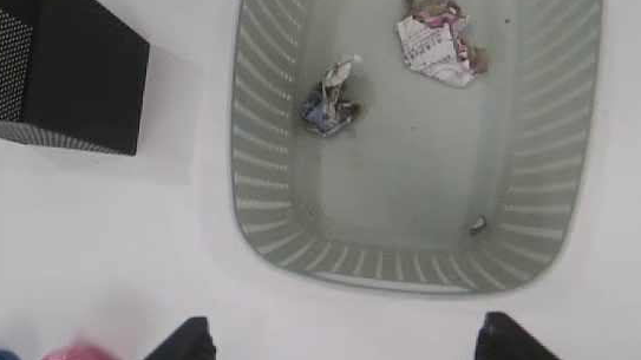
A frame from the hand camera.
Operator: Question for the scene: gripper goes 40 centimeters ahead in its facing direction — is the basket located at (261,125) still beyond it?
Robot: Nope
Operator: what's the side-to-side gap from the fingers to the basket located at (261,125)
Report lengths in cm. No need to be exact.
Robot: 4 centimeters to the left
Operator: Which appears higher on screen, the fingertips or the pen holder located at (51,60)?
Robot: The pen holder located at (51,60)
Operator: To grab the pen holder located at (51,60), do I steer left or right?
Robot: Left
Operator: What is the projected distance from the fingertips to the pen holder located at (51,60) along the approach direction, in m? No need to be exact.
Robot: 0.16 meters
